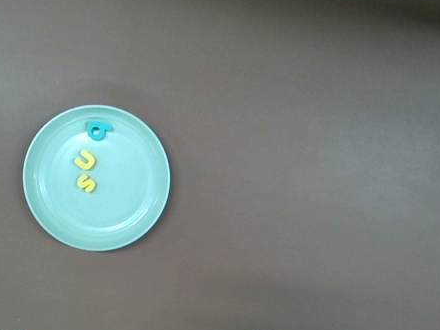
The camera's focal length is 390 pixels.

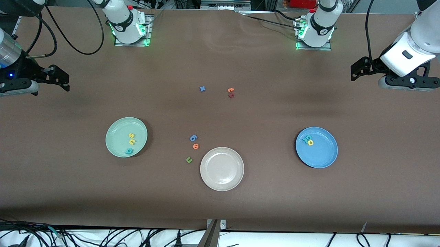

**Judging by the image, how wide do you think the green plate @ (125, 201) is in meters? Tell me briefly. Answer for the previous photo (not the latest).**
Around 0.20 m across.

